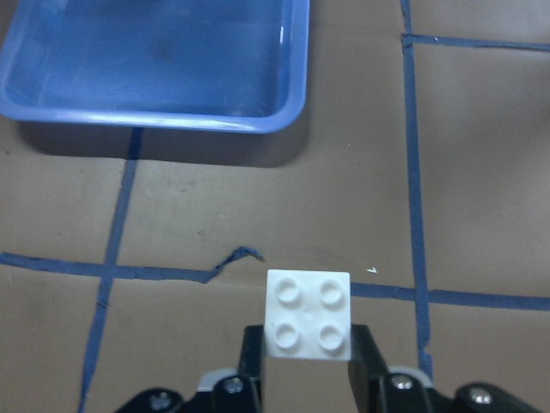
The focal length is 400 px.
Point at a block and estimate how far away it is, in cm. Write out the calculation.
Pixel: (308, 320)
Opposite edges: (306, 357), (309, 271)
Span in pixels = √((309 − 306)² + (357 − 271)²) = 86 px
Real span ≈ 3.1 cm
Distance = focal length × real span / span in pixels = 400 × 3.1 / 86 = 14.4 cm
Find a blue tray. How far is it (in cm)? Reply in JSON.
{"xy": [207, 64], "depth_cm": 37.2}
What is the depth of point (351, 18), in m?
0.391
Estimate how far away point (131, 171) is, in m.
0.335
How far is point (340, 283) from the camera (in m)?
0.150
